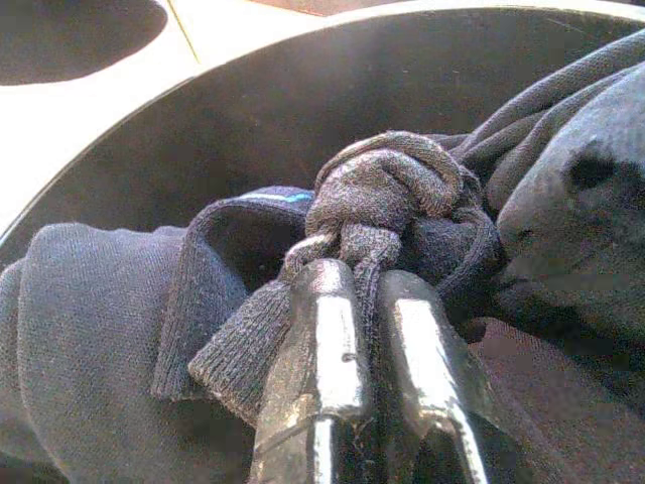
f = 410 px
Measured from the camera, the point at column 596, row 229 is seven centimetres away.
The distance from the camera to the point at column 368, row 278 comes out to nine centimetres.
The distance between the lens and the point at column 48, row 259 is eleven centimetres.
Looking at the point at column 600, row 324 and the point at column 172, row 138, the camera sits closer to the point at column 600, row 324.
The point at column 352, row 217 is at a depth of eleven centimetres.
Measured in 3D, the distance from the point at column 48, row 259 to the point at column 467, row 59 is nineteen centimetres.
